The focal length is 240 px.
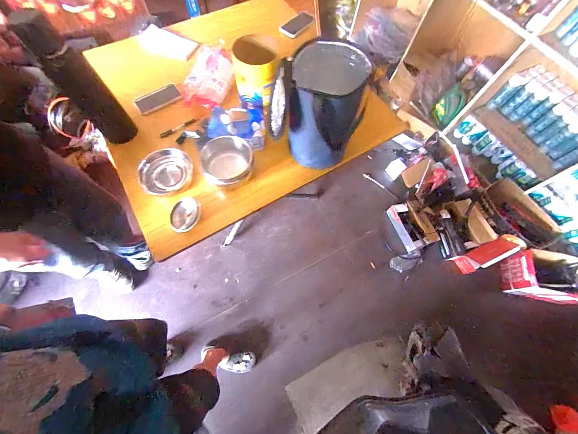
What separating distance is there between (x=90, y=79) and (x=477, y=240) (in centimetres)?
180.3

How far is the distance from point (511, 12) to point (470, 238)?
43.34 inches

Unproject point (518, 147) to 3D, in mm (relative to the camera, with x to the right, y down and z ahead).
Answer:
(1454, -443, 1541)

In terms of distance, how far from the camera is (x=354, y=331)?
1225 mm

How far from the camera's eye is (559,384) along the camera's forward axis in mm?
1106

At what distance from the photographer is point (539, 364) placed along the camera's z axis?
1.17 m

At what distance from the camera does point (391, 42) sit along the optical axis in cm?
170.6

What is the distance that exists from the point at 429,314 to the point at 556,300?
0.64 m

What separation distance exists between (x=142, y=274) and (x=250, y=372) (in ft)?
2.38

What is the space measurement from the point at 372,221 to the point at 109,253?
1.37 meters

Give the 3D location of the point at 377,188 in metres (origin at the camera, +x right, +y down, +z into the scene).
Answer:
(0.570, -0.186, 1.561)

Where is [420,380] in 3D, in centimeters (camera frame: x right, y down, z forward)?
(47.8, 59.4, 88.3)

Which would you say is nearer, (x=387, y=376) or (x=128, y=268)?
(x=387, y=376)

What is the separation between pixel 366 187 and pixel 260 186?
40.65 inches

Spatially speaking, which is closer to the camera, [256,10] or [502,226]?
[256,10]

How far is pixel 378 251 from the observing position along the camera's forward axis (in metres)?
1.41

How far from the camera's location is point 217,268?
129.0 centimetres

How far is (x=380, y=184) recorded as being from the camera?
5.110 feet

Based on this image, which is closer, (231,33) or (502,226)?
(231,33)

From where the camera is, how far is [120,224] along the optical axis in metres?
0.98

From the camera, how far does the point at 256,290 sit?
1.27m
